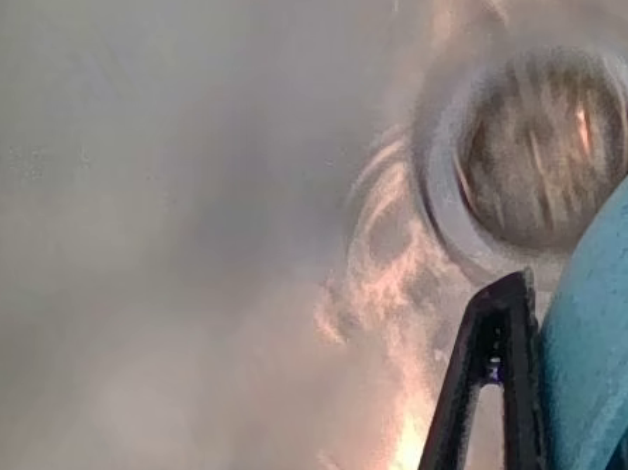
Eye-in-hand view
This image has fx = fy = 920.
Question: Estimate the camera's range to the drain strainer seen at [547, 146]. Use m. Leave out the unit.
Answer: 0.376

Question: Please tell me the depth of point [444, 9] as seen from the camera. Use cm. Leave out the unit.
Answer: 36.7

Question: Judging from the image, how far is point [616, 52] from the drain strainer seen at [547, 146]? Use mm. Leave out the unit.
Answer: 47

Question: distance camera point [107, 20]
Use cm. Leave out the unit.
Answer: 36.1

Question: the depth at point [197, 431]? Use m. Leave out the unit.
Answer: 0.380

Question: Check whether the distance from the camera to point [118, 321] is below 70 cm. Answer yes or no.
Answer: Yes

